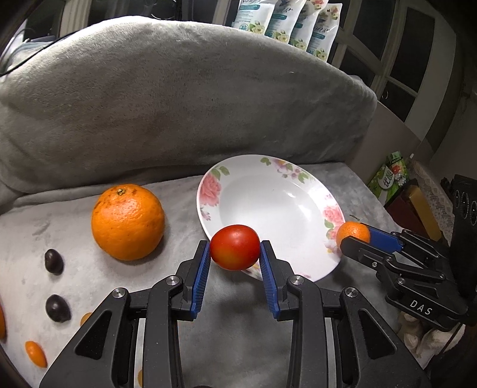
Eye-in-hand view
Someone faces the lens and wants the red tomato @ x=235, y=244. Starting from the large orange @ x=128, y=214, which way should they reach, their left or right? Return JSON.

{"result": "left"}

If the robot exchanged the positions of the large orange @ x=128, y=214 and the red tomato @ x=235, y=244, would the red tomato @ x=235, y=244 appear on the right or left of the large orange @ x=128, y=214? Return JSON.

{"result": "left"}

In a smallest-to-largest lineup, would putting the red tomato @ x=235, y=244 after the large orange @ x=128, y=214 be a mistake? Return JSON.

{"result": "yes"}

